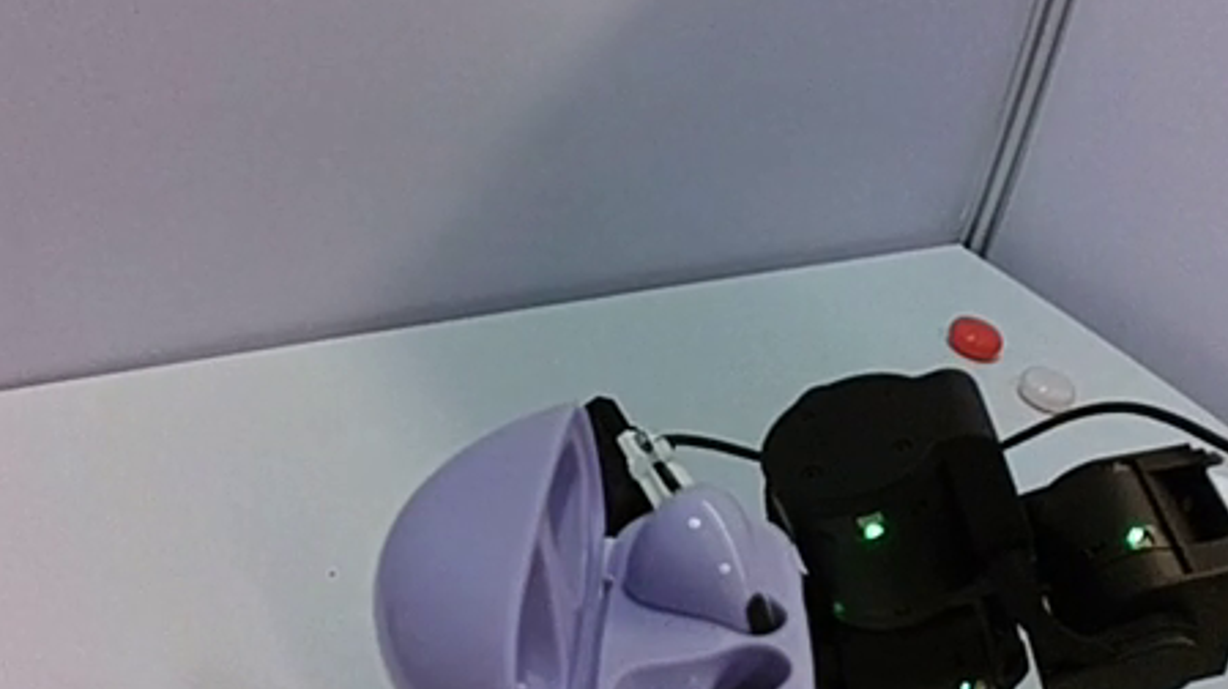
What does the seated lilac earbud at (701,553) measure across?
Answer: 1.4 cm
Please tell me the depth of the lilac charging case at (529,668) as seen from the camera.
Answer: 7.0 cm
